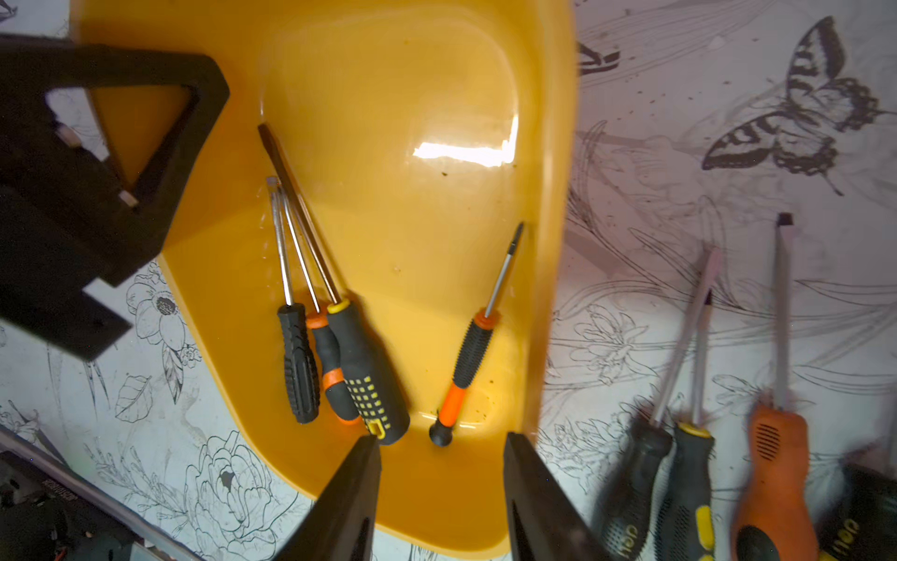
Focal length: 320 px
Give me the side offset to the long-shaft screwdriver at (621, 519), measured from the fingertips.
Right: 9.9 centimeters
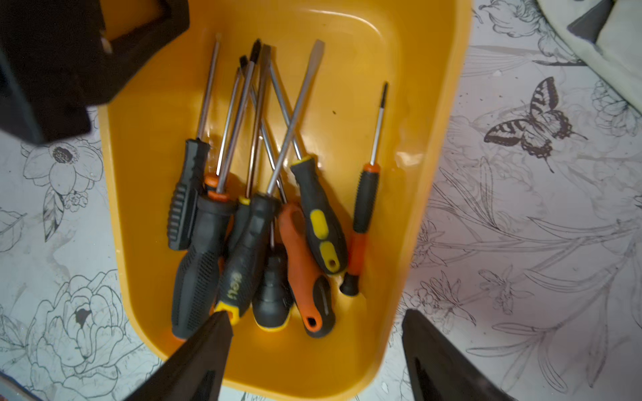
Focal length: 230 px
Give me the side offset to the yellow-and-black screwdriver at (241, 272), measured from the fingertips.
Left: 4.9 centimeters
